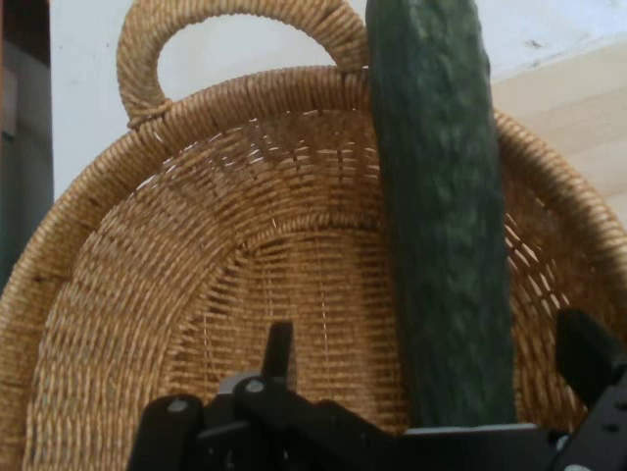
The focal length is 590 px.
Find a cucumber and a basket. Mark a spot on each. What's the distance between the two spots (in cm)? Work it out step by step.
Cucumber: pixel (429, 66), depth ≈ 17.8 cm
Basket: pixel (227, 220), depth ≈ 29.8 cm
Gap in the image plane ≈ 8.9 cm
Depth gap = 29.8 − 17.8 = 12.0 cm
Distance = √(gap in the image plane² + depth gap²) = √(8.9² + 12.0²) = 14.9 cm
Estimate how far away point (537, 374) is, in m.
0.242
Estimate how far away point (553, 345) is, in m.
0.238
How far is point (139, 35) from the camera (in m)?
0.225
